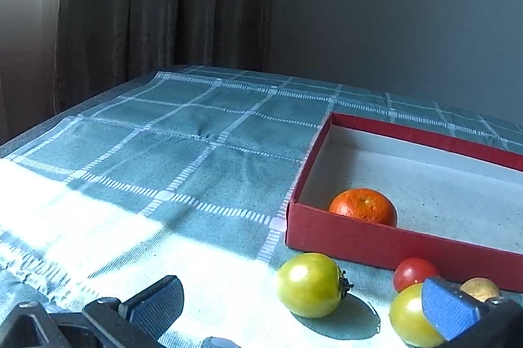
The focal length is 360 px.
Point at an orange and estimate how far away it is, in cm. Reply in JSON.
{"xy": [364, 206], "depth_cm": 22.1}
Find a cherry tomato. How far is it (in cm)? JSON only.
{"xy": [414, 272], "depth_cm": 19.4}
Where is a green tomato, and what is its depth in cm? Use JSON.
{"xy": [310, 284], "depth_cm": 16.9}
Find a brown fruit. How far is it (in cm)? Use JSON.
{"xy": [481, 288], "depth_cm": 17.9}
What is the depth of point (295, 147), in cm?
36.6
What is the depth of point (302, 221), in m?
0.21
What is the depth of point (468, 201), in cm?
30.9
